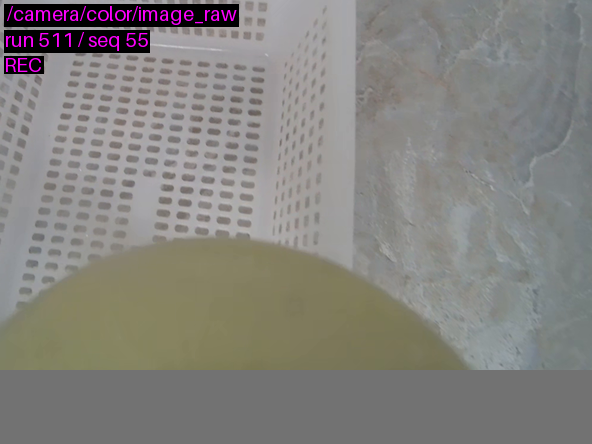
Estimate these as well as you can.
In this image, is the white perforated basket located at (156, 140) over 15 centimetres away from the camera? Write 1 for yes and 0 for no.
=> 1
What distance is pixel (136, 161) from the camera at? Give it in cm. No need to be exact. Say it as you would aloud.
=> thirty-one centimetres
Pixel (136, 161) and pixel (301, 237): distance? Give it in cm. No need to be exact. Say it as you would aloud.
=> sixteen centimetres
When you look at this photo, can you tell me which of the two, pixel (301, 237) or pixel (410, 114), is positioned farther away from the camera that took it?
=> pixel (410, 114)
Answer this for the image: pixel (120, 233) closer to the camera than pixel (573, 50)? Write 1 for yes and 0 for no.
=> 1
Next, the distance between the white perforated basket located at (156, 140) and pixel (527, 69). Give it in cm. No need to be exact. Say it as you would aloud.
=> thirty-two centimetres
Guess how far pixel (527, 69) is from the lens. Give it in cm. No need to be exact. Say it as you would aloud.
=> thirty-eight centimetres
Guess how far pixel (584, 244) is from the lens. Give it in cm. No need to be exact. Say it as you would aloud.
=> thirty-five centimetres
